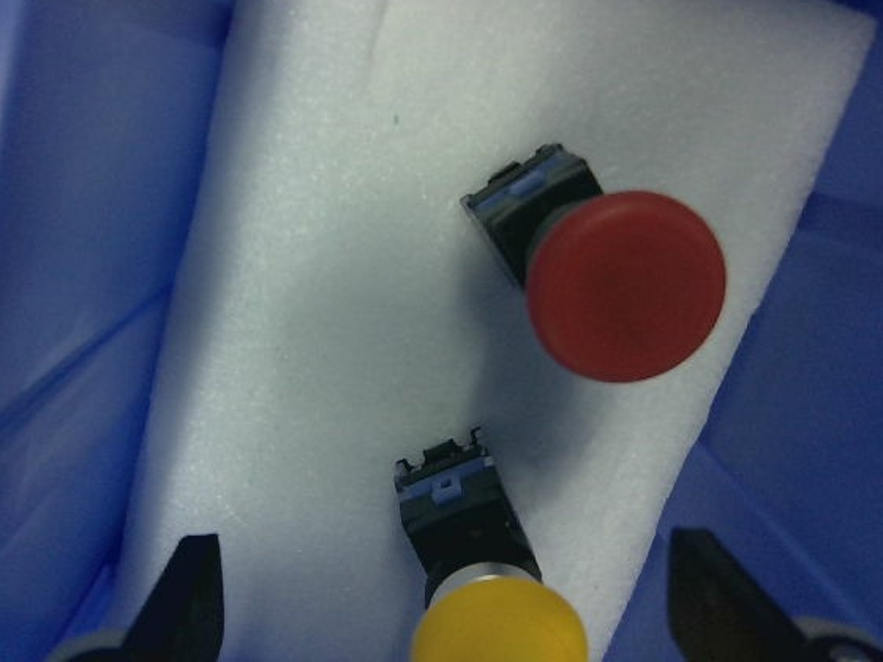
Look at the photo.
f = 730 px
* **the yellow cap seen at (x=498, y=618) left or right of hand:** Right
